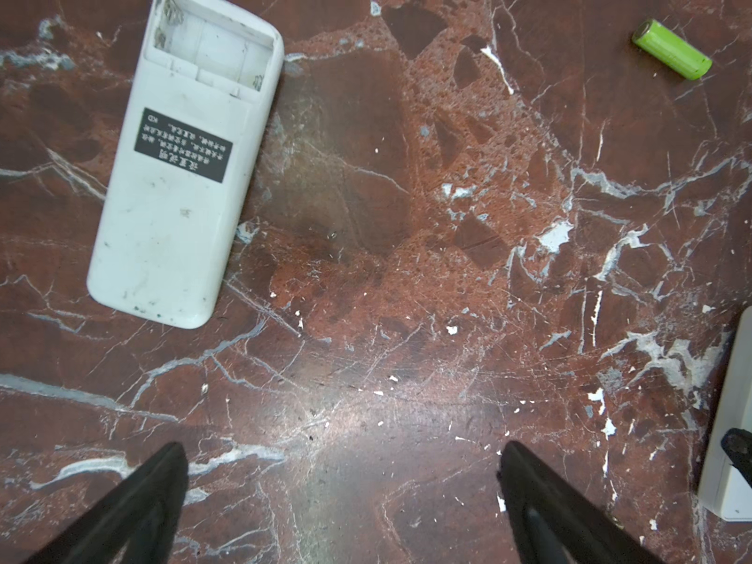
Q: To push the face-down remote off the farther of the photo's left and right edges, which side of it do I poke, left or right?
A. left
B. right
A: A. left
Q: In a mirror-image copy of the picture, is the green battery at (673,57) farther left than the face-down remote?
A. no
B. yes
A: B. yes
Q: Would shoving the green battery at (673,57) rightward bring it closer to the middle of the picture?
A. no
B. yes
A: A. no
